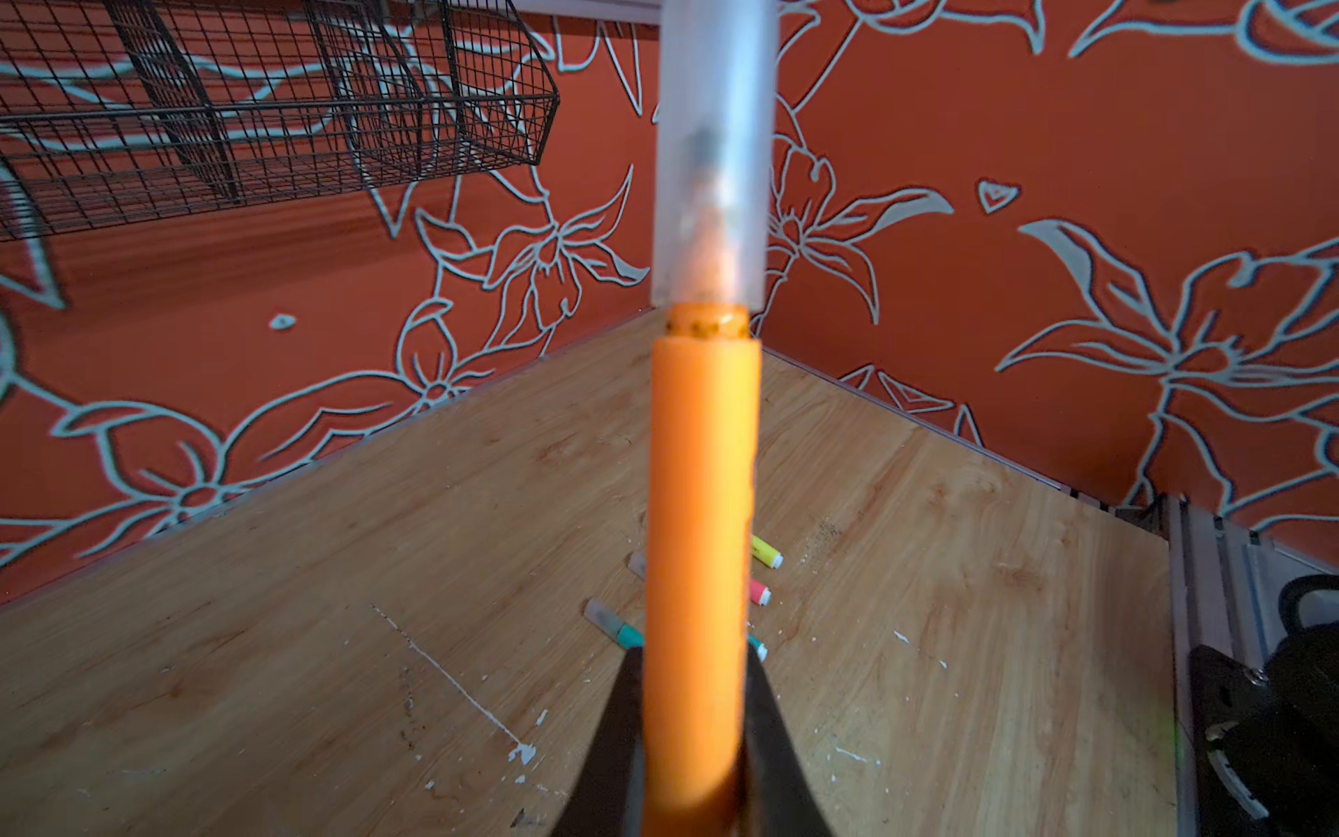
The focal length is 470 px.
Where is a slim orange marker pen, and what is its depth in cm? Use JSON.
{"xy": [718, 39], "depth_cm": 5.4}
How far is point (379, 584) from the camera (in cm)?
39.3
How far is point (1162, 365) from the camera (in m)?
0.506
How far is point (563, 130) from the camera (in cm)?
59.1
